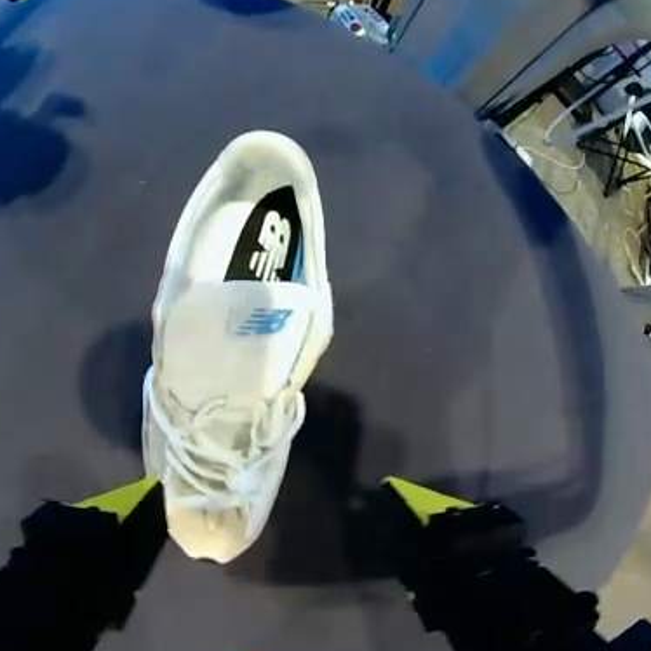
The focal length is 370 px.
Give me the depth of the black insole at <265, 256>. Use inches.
9.7 in from the camera.
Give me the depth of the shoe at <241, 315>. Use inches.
7.8 in from the camera.
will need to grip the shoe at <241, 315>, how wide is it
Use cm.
9.3 cm, roughly.
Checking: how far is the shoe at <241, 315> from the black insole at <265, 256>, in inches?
It's about 2.6 in.
